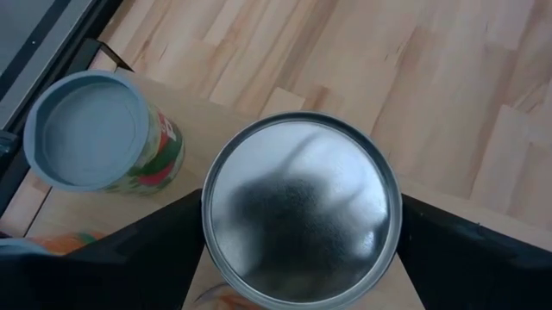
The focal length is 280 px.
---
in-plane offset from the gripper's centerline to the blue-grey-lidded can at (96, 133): 0.10 m left, 0.02 m up.
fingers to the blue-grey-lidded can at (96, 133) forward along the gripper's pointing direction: 0.04 m.
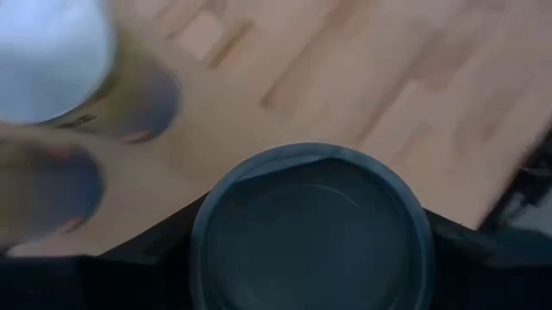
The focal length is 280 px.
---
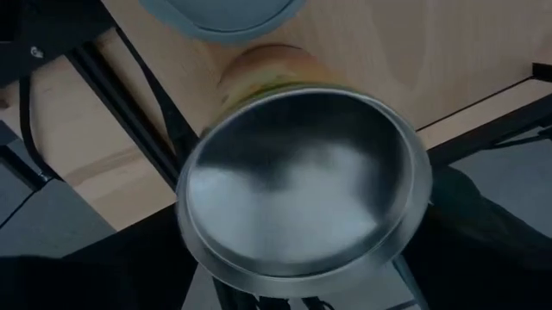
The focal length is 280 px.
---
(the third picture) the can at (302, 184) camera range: 0.09 m.
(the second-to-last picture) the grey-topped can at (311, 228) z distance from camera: 0.09 m.
